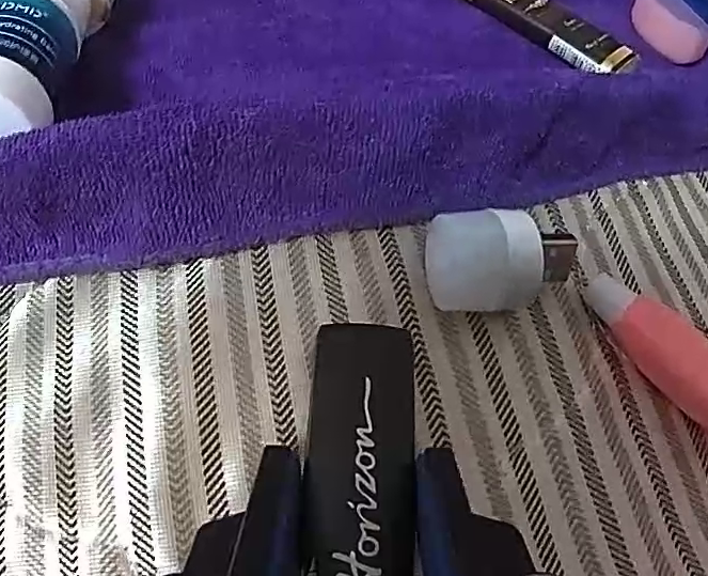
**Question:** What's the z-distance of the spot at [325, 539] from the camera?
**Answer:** The camera is 4.3 in from the spot at [325, 539].

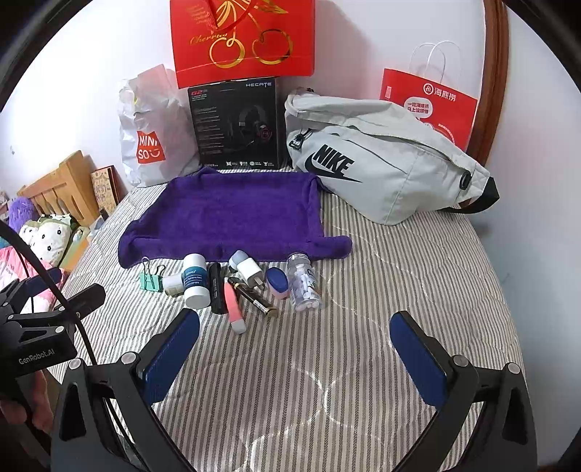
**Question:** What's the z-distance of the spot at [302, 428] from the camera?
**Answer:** The camera is 7.0 in from the spot at [302, 428].

